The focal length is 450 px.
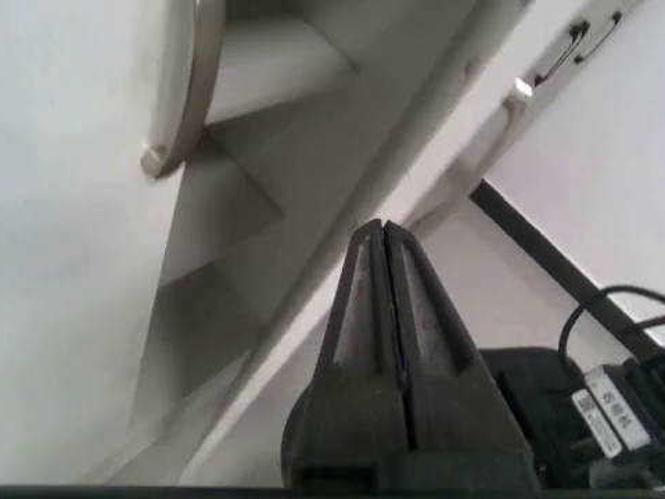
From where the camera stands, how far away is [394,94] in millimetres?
407

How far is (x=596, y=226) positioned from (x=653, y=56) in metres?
0.370

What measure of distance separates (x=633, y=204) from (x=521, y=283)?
318 mm

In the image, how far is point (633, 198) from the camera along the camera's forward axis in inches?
37.44

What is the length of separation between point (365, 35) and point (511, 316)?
87.2 cm

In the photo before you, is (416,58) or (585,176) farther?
(585,176)

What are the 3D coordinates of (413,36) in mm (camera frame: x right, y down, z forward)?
(66, -173, 365)

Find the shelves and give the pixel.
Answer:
[263,63]

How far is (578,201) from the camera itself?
1025 mm

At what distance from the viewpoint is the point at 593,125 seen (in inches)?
36.74

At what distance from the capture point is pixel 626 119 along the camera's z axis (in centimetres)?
89.3

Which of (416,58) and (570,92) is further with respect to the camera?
(570,92)

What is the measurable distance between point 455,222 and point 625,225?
0.382m

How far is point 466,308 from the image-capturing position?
1.029 meters

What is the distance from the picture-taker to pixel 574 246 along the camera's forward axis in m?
1.079

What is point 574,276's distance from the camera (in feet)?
3.664

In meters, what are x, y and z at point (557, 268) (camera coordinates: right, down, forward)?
(0.574, 0.047, 1.132)

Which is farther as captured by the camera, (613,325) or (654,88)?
(613,325)
